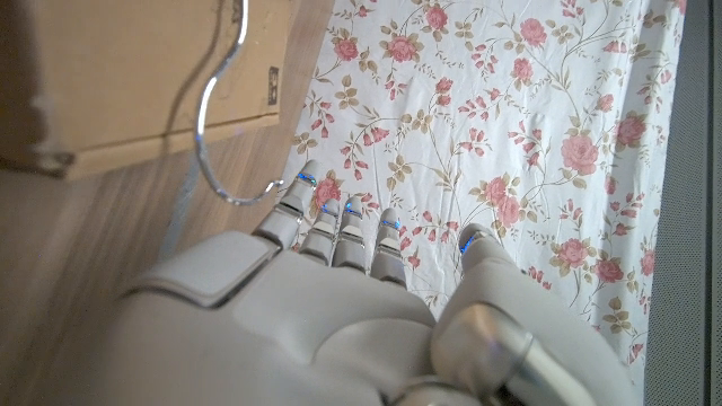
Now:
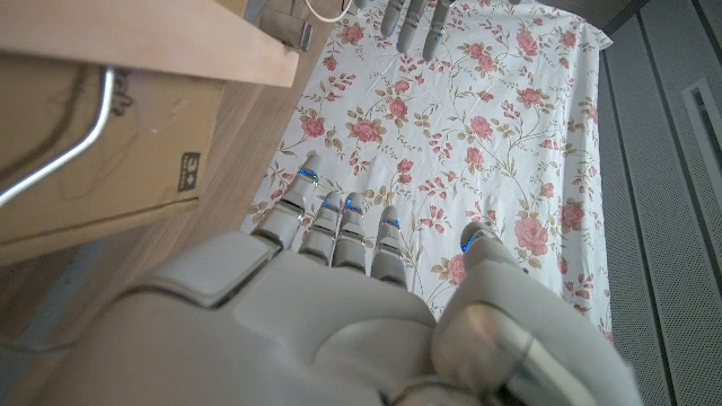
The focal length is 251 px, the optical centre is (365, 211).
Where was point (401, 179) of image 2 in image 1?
[439, 101]
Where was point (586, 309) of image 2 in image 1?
[629, 228]
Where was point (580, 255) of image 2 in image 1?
[633, 174]
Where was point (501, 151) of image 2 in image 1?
[554, 60]
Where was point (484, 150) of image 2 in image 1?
[534, 61]
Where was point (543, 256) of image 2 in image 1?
[589, 176]
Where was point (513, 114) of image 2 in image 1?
[575, 11]
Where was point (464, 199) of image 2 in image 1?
[507, 118]
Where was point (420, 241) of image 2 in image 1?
[458, 165]
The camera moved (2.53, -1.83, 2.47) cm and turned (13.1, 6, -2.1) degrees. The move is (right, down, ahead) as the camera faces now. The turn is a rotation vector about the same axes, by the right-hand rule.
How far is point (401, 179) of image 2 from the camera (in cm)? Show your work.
Same point in image 1: (439, 101)
Lens distortion: small, but non-square pixels can throw off triangulation
Depth by eye ≈ 56.3 cm
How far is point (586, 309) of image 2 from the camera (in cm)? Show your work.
Same point in image 1: (629, 228)
Lens distortion: small, but non-square pixels can throw off triangulation
Depth by eye ≈ 56.3 cm
